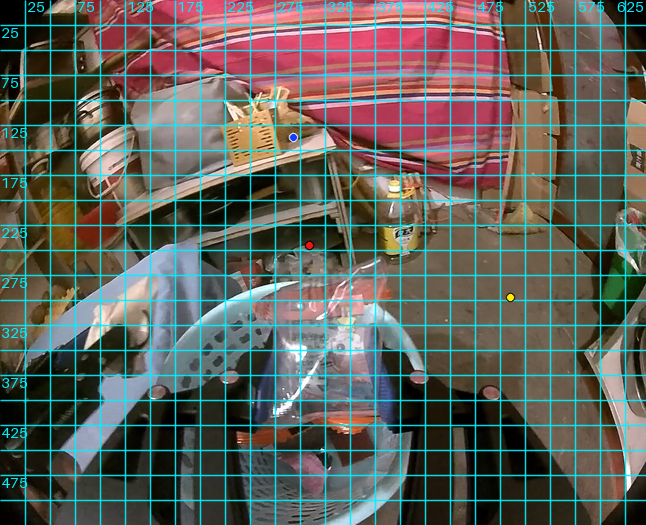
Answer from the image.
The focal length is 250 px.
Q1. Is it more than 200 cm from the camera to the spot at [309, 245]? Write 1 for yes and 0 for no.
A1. 0

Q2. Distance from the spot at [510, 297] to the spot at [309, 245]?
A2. 81.3 cm.

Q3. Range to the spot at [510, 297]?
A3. 73.9 cm.

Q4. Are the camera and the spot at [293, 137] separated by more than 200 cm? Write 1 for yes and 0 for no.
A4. 0

